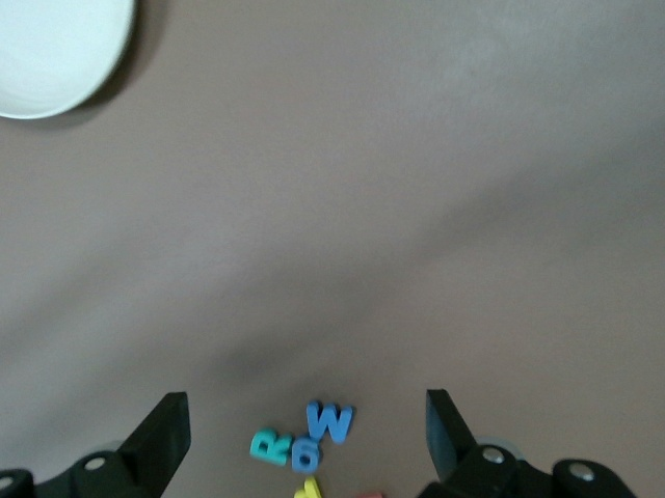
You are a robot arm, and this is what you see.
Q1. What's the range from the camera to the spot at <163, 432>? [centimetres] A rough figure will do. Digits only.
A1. 13

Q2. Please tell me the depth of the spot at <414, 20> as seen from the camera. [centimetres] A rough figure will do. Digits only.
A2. 28

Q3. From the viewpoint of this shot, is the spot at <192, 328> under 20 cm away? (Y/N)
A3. N

